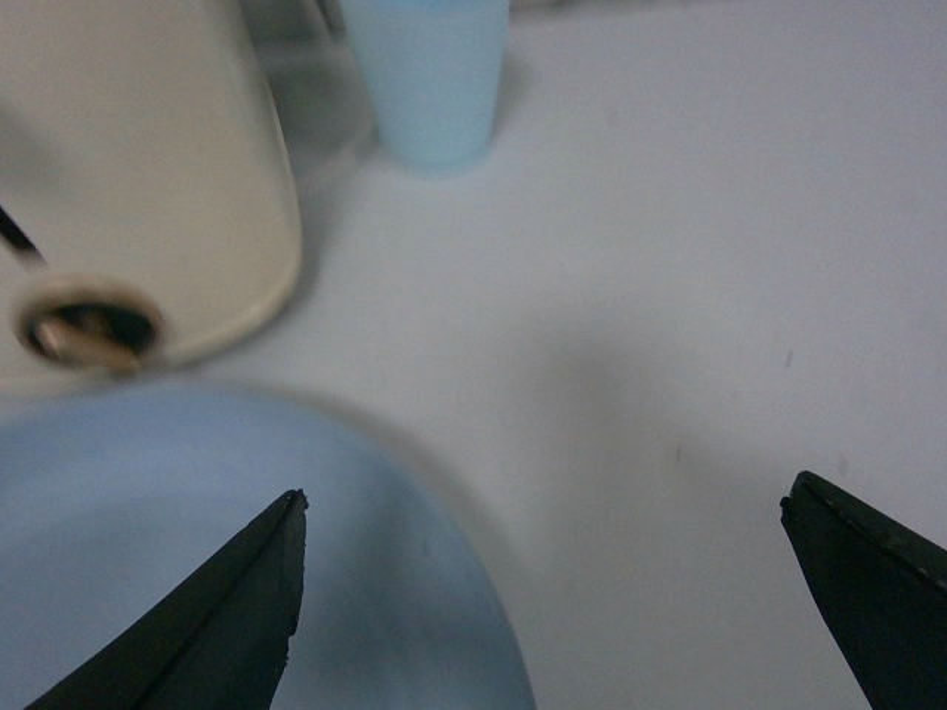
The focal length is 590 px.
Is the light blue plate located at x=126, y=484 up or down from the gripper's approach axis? down
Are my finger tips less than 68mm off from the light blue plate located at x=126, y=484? no
